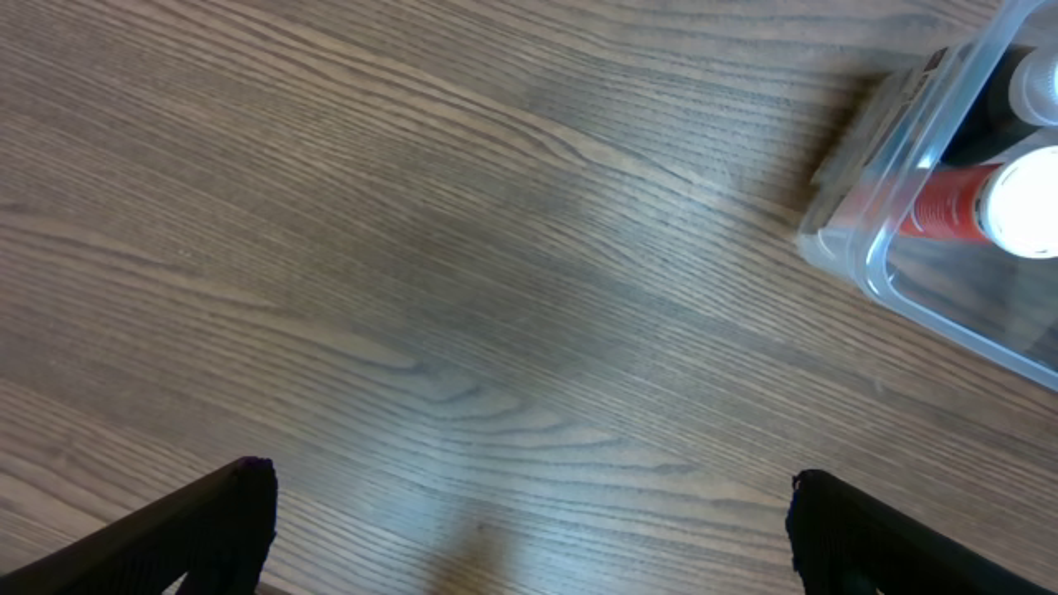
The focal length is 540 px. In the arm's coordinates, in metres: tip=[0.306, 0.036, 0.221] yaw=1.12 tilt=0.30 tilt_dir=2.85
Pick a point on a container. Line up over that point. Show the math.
Container: pixel (971, 290)
Going straight down, the gripper lands at: (549, 296)
Offset right in the picture ≈ 0.242 m
Offset up in the picture ≈ 0.007 m
Picture right, in the arm's axes = (cos(yaw), sin(yaw)) = (cos(1.12), sin(1.12)) = (0.436, 0.900)
Picture up, in the arm's axes = (-sin(yaw), cos(yaw)) = (-0.900, 0.436)
Move = offset right × picture right + offset up × picture up = 0.242 × (0.436, 0.900) + 0.007 × (-0.900, 0.436) = (0.099, 0.221) m
Goal = tip + move = (0.306, 0.036) + (0.099, 0.221) = (0.405, 0.257) m
Distance to move = √(0.099² + 0.221²) = 0.242 m
Lined up before moving (within 0.02 m)? 0.242 ≥ 0.02, so no
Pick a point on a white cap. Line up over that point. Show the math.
White cap: pixel (1019, 197)
Going straight down, the gripper lands at: (549, 296)
Offset right in the picture ≈ 0.146 m
Offset up in the picture ≈ 0.055 m
Picture right, in the arm's axes = (cos(yaw), sin(yaw)) = (cos(1.12), sin(1.12)) = (0.436, 0.900)
Picture up, in the arm's axes = (-sin(yaw), cos(yaw)) = (-0.900, 0.436)
Move = offset right × picture right + offset up × picture up = 0.146 × (0.436, 0.900) + 0.055 × (-0.900, 0.436) = (0.014, 0.155) m
Goal = tip + move = (0.306, 0.036) + (0.014, 0.155) = (0.320, 0.191) m
Distance to move = √(0.014² + 0.155²) = 0.156 m
Lined up before moving (within 0.02 m)? 0.156 ≥ 0.02, so no
